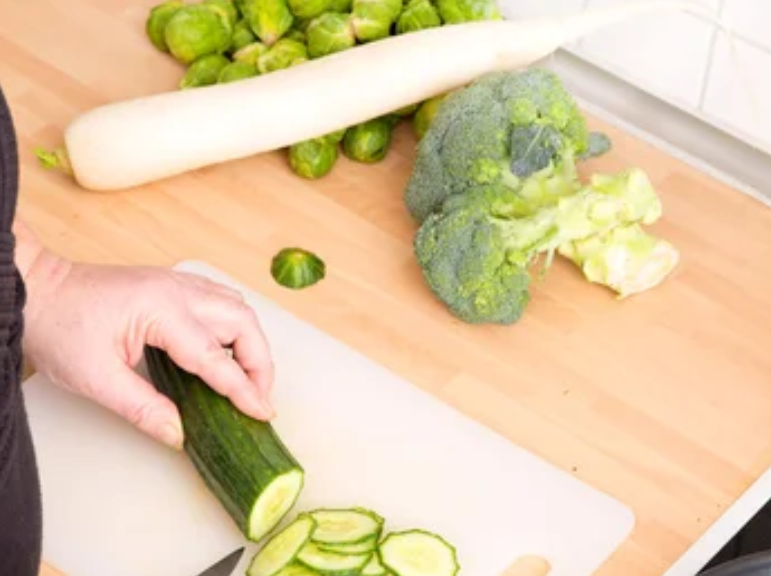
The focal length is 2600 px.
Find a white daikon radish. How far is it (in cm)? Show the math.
Position in the image: (311, 94)
Opposite edges: (65, 161), (700, 10)
Apparent size = sqrt((700 - 65)^2 + (161 - 10)^2) = 653 px
Actual size ≈ 42.2 cm
Distance from the camera = focal length * actual size / apparent size = 2600 * 42.2 / 653 = 168.0 cm
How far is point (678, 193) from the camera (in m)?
1.690
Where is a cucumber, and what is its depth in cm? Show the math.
Position in the image: (231, 449)
Opposite edges: (150, 347), (282, 516)
Apparent size = sqrt((282 - 150)^2 + (516 - 347)^2) = 214 px
Actual size ≈ 12.4 cm
Distance from the camera = focal length * actual size / apparent size = 2600 * 12.4 / 214 = 150.7 cm
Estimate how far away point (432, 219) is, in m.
1.615
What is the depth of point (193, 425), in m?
1.526
